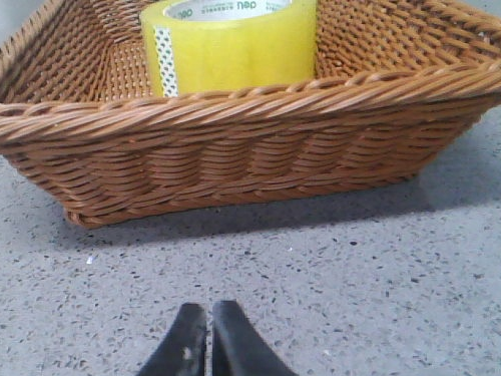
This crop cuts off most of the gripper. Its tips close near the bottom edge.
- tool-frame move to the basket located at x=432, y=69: Right by 8.5 centimetres / up by 6.0 centimetres / forward by 9.1 centimetres
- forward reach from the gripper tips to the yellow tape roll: 19.2 centimetres
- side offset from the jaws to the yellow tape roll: Right by 0.4 centimetres
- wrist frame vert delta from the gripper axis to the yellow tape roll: Up by 6.7 centimetres
